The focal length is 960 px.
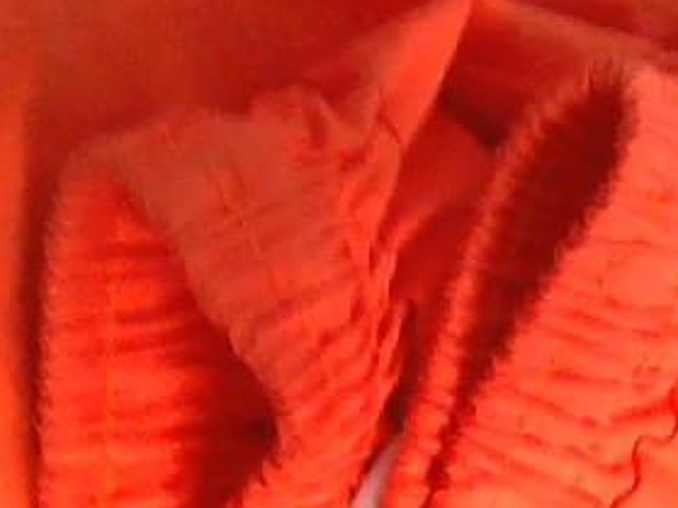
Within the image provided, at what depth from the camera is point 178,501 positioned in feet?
0.430

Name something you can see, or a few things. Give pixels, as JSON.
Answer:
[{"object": "gathered elastic waistband", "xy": [535, 360]}]

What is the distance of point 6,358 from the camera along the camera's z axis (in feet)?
0.397

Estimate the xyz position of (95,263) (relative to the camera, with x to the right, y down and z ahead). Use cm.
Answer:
(-3.1, 0.1, 12.3)

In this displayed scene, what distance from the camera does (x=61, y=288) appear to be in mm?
121

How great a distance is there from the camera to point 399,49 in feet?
0.469

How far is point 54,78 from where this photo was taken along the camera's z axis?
0.128m

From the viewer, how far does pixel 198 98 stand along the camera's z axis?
14.0cm

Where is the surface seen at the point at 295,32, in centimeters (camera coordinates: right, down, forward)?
(-0.7, -3.4, 14.8)

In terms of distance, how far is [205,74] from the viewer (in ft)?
0.461

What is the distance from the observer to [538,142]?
13.9cm
